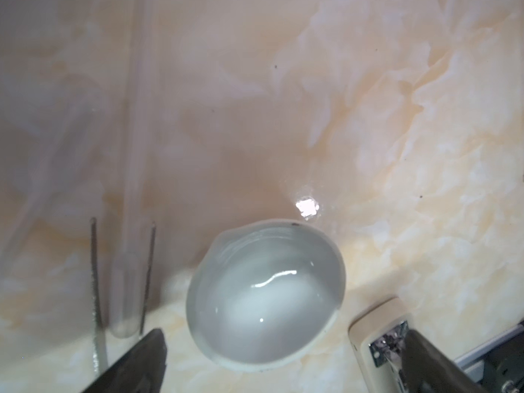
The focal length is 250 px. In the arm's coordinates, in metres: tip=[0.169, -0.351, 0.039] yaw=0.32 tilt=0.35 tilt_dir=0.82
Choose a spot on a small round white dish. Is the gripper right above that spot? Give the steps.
Small round white dish: at (265, 291)
Where the gripper would land: (260, 296)
Gap right in the picture ≈ 0.003 m
Gap up in the picture ≈ 0.001 m
Picture right, in the arm's axes = (cos(yaw), sin(yaw)) = (cos(0.32), sin(0.32)) = (0.949, 0.315)
Picture up, in the arm's axes = (-sin(yaw), cos(yaw)) = (-0.315, 0.949)
Move = gap right × picture right + gap up × picture up = 0.003 × (0.949, 0.315) + 0.001 × (-0.315, 0.949) = (0.003, 0.002) m
Goal = tip + move = (0.169, -0.351) + (0.003, 0.002) = (0.172, -0.349) m
Length of the move = √(0.003² + 0.002²) = 0.004 m
Lined up (within 0.02 m)? 0.004 < 0.02, so yes
